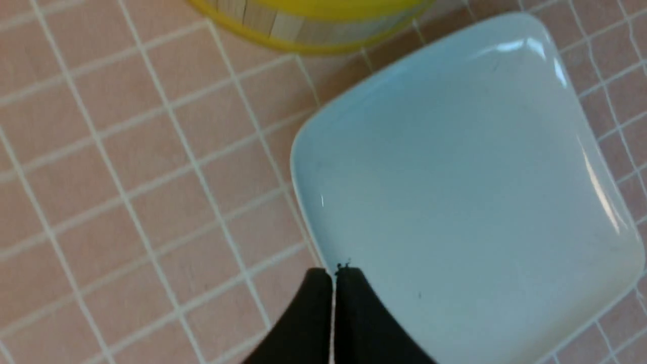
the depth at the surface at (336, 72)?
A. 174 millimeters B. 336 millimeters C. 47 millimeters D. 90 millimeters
B
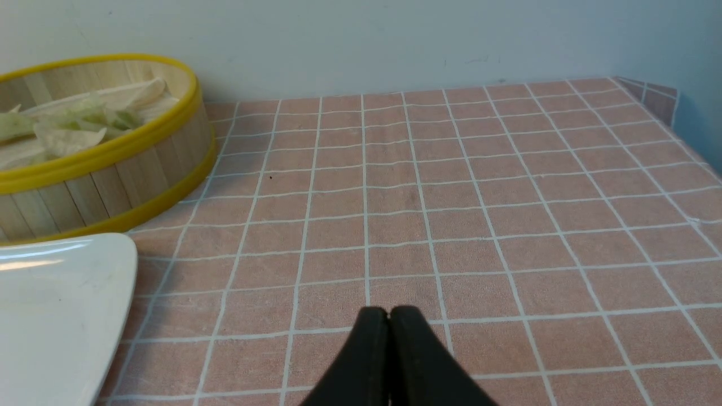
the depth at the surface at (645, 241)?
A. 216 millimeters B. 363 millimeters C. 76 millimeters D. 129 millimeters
B
